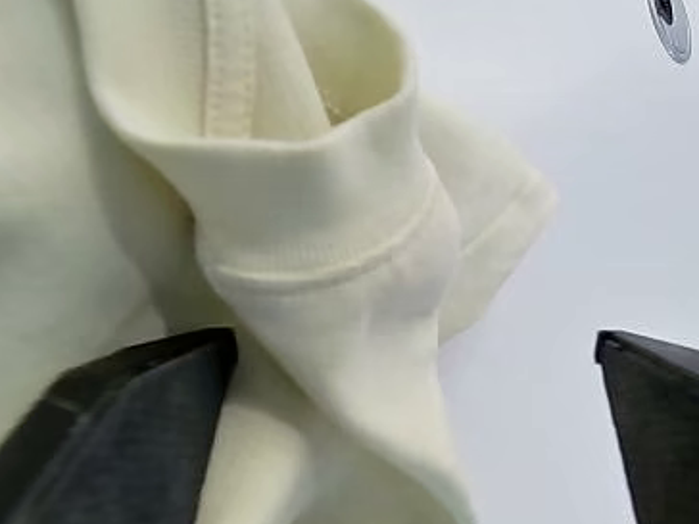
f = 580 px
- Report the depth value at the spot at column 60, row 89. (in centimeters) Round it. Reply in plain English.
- The spot at column 60, row 89 is at a depth of 9 cm.
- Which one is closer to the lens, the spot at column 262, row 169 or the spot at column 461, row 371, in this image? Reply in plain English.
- Of the two, the spot at column 262, row 169 and the spot at column 461, row 371, the one nearest the camera is the spot at column 262, row 169.
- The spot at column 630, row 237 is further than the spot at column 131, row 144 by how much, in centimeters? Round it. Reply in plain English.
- The range offset of the spot at column 630, row 237 beyond the spot at column 131, row 144 is 17 cm.
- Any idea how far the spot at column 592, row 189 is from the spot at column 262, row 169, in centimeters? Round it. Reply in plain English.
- Measured in 3D, the distance from the spot at column 592, row 189 to the spot at column 262, row 169 is 20 cm.
